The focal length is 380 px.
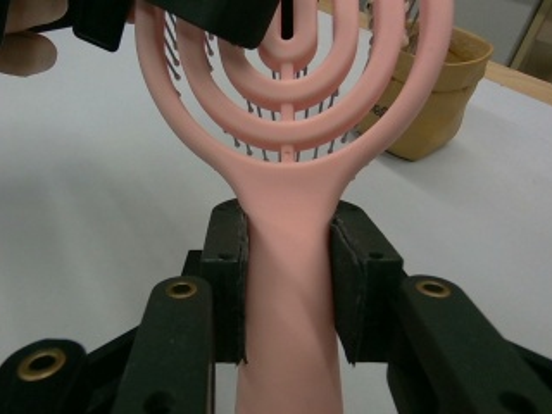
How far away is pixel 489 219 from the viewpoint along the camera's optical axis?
24.9cm

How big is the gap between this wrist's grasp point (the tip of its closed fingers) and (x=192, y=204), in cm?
14.8

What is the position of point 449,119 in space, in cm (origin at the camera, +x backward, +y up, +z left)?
(-27.2, 6.1, -12.2)

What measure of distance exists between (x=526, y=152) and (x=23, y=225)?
369 millimetres

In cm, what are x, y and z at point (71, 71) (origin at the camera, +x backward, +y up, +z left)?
(-38.2, 14.4, 21.7)

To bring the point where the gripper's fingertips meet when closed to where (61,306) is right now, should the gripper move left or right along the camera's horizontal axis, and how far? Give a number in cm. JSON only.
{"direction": "left", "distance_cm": 11.5}

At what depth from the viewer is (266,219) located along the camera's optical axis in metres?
0.089

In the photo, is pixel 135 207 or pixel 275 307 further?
pixel 135 207

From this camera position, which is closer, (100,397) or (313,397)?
(100,397)

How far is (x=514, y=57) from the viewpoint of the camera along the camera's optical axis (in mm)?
1271

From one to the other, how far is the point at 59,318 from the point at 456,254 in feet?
0.733

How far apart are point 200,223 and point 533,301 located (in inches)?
7.53

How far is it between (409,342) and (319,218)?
1.30 inches

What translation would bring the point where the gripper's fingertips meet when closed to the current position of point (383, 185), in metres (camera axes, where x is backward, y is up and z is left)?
(-0.158, 0.022, -0.074)

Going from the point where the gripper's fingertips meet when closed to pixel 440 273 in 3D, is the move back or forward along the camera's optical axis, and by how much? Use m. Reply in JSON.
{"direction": "forward", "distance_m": 0.104}

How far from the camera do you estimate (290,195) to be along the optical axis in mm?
89

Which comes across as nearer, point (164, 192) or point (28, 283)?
point (28, 283)

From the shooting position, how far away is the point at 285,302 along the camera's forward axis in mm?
86

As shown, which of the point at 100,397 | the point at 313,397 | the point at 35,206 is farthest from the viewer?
the point at 35,206

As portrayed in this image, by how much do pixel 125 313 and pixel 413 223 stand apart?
0.180 m

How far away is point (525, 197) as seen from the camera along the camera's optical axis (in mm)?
266

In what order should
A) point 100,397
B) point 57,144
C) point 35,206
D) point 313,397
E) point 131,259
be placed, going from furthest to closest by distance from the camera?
1. point 57,144
2. point 35,206
3. point 131,259
4. point 313,397
5. point 100,397

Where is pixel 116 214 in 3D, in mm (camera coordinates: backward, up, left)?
(-239, -5, 104)

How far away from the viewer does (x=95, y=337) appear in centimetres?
17.9

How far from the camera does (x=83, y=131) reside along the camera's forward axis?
30.5cm

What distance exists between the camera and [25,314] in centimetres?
18.5

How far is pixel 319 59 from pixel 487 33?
3.781 feet
